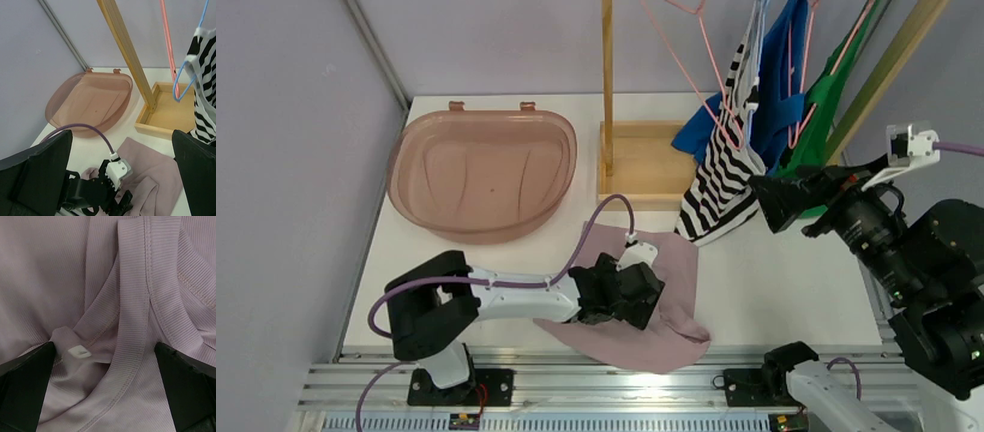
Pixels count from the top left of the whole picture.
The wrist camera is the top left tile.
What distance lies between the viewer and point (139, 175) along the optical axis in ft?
1.906

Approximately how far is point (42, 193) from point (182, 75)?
806mm

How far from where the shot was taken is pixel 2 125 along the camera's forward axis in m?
0.850

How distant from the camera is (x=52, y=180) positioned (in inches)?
4.38

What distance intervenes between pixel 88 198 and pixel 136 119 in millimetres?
438

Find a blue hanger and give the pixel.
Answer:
(174, 85)

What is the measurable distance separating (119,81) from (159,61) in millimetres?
231

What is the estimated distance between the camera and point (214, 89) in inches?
16.40

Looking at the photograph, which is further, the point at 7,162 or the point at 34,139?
the point at 34,139

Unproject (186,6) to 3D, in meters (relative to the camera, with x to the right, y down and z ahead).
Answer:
(0.274, -0.355, 0.591)

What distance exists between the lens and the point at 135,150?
64.8 centimetres

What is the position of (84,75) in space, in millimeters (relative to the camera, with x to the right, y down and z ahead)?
(-126, -170, 950)

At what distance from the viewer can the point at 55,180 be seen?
115 millimetres

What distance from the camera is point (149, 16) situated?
0.686m

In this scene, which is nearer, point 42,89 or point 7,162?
point 7,162

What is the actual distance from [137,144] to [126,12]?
1.769 ft

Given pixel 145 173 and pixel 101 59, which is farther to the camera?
pixel 101 59

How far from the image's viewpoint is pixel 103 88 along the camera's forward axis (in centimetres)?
93.0
